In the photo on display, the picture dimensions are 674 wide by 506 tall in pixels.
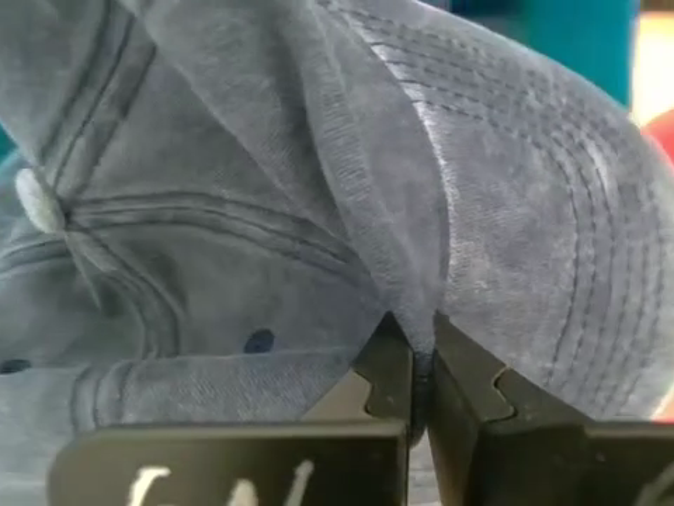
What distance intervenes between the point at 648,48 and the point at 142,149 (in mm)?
202

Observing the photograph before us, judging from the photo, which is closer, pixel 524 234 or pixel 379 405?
pixel 379 405

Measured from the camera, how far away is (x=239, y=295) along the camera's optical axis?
135 mm

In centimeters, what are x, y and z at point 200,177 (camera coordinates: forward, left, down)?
(13.2, 3.8, -2.1)

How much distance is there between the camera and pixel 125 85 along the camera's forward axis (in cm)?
12.8

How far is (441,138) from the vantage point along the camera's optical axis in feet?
0.37

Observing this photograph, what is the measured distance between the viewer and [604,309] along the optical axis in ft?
0.36

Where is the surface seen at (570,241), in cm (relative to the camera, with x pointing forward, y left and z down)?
(11.0, -5.9, -0.3)

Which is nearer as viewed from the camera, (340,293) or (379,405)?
(379,405)

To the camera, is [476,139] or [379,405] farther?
[476,139]

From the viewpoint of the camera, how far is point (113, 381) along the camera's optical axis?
0.429 feet

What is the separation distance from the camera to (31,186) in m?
0.13

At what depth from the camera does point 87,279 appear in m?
0.14

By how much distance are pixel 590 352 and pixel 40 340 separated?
153mm

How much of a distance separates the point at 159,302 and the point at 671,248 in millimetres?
140

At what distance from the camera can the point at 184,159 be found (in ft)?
0.43

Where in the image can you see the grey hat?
(341, 211)

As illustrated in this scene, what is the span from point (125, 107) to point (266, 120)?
45mm
